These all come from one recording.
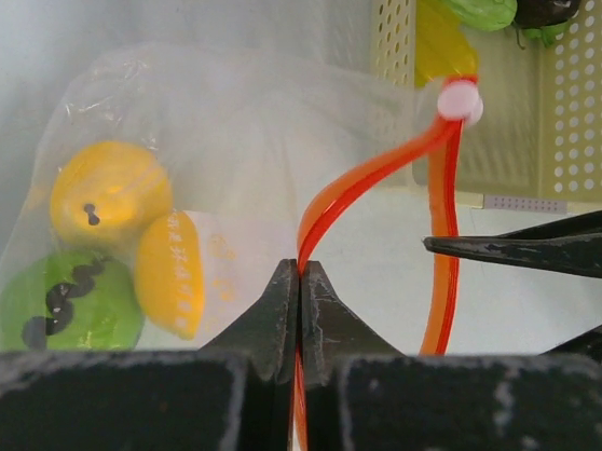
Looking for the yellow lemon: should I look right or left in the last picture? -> left
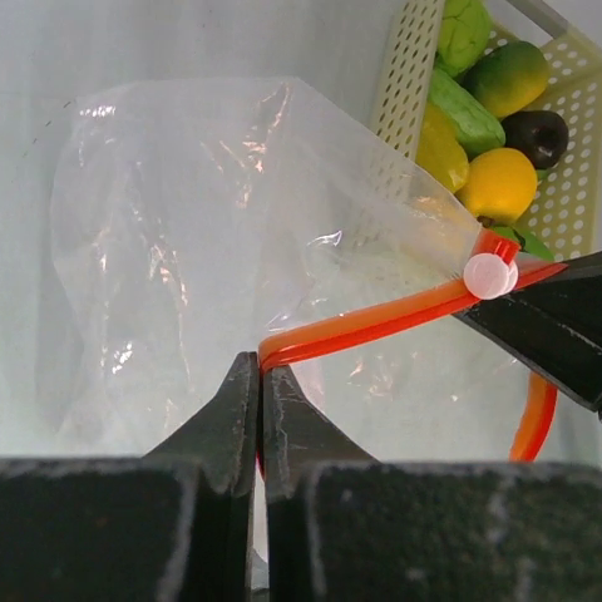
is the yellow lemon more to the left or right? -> right
